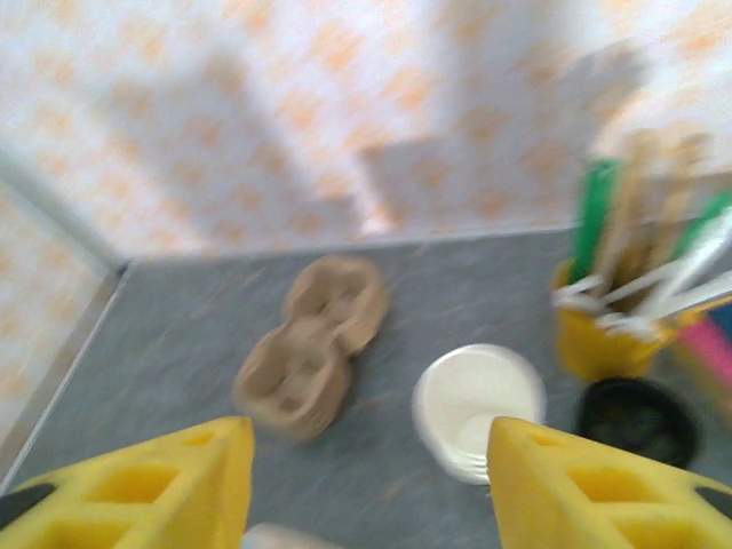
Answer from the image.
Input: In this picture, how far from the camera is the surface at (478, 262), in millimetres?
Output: 608
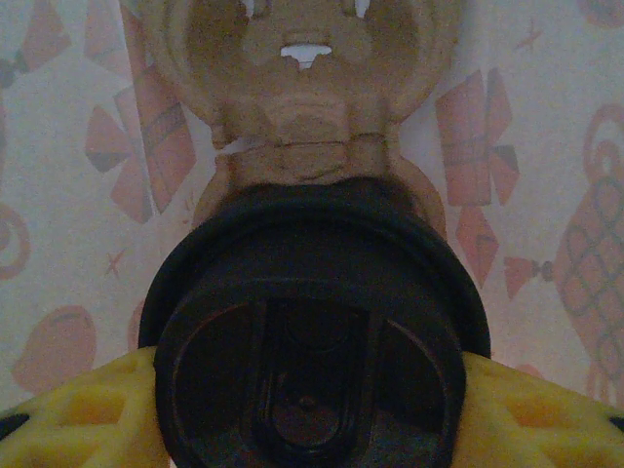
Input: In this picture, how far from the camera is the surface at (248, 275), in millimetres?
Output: 68
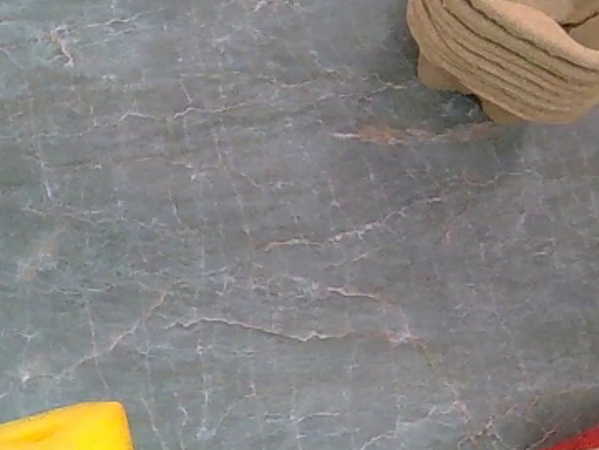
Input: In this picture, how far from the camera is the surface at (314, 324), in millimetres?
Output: 286
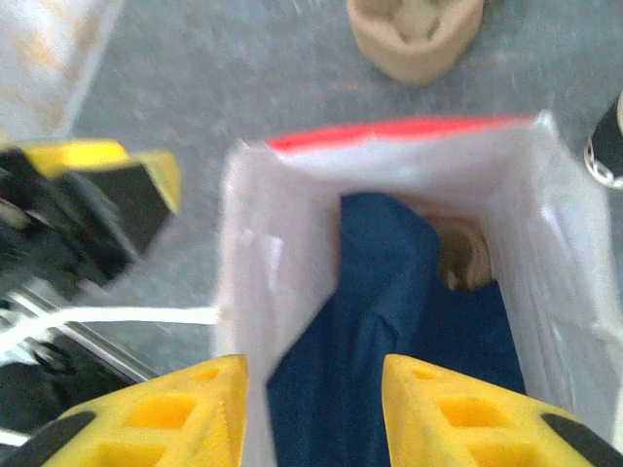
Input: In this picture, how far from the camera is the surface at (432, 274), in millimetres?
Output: 262
